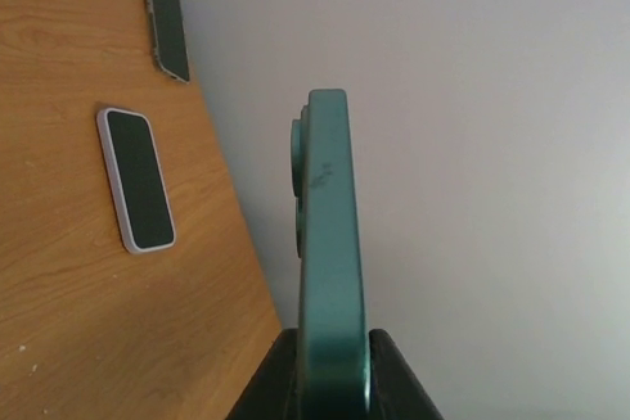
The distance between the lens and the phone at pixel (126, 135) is 52.5 cm.
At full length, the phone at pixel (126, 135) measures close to 15.2 cm.
